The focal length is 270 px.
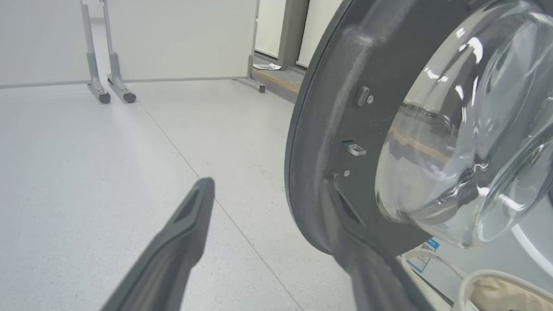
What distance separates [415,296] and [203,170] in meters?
1.04

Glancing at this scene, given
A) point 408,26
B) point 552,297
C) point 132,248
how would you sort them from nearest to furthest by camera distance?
point 408,26, point 552,297, point 132,248

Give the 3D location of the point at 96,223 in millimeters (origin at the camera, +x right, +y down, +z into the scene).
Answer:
(-510, 195, 755)

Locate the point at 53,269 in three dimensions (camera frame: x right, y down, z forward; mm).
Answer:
(-525, 268, 615)

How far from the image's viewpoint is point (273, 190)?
1.00m

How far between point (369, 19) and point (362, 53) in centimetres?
3.3

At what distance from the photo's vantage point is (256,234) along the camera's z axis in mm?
793

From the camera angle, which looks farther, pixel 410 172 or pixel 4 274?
pixel 4 274

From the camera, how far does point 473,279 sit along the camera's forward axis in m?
0.49

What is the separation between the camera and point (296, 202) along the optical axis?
0.984 ft

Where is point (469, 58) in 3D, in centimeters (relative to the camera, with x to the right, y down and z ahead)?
(18.6, -9.4, 25.5)

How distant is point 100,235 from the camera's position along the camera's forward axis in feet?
2.37

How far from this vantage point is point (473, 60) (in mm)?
254

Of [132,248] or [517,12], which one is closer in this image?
[517,12]

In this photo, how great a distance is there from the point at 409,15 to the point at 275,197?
2.610 ft

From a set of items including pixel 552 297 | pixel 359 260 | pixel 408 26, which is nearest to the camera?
pixel 359 260

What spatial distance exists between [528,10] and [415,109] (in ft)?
0.49

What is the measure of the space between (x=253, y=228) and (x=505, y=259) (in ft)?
1.99

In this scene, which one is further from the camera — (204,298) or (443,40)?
(204,298)

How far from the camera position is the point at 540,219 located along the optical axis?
494 millimetres

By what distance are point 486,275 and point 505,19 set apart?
1.598 ft

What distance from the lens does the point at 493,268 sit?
55.4cm

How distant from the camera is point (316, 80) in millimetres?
242
